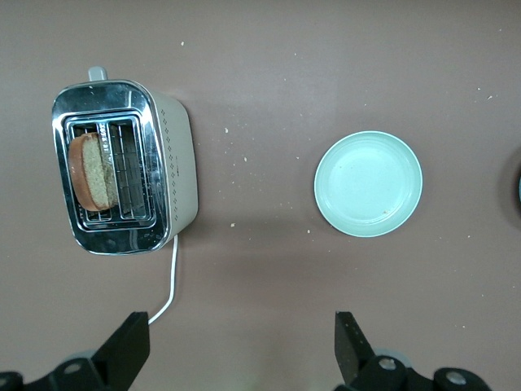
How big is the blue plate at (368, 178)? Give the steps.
Actual span ≈ 19.7 cm
Edge pixels: (314, 184), (422, 184)
Span in the image = 422 - 314 = 108 px
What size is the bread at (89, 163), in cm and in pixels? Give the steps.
Actual span ≈ 10.1 cm
Edge pixels: (82, 135), (101, 210)
Span in the image = √((101 - 82)² + (210 - 135)²) = 77 px
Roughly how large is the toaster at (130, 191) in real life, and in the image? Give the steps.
Actual span ≈ 24.4 cm
Edge pixels: (114, 79), (139, 253)
Span in the image = √((139 - 114)² + (253 - 79)²) = 176 px
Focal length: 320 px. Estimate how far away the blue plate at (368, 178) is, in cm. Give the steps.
Depth = focal length · actual span / span in the image = 320 · 19.7 / 108 = 58.4 cm
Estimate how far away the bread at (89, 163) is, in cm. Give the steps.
Depth = focal length · actual span / span in the image = 320 · 10.1 / 77 = 42.0 cm
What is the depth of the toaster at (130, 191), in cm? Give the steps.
Depth = focal length · actual span / span in the image = 320 · 24.4 / 176 = 44.4 cm
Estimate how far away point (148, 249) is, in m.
0.46
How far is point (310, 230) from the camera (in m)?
0.62
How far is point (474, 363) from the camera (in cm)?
65.4
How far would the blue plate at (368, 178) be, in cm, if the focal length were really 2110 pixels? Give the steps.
Depth = focal length · actual span / span in the image = 2110 · 19.7 / 108 = 384.9 cm
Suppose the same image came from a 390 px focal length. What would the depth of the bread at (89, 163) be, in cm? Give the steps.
Depth = focal length · actual span / span in the image = 390 · 10.1 / 77 = 51.2 cm
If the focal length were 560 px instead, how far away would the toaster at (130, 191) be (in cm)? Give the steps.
Depth = focal length · actual span / span in the image = 560 · 24.4 / 176 = 77.6 cm
